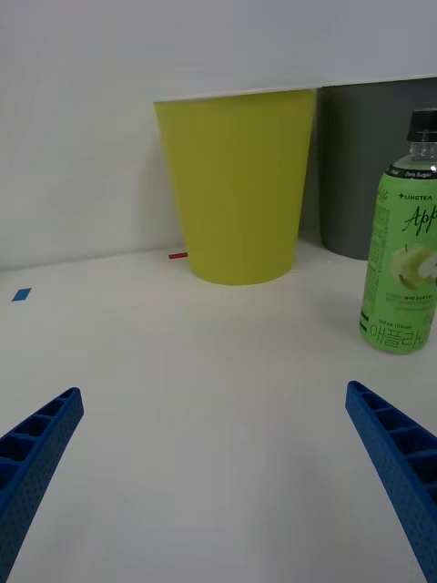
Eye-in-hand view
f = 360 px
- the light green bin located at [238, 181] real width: 17 cm.
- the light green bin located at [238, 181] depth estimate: 41 cm.
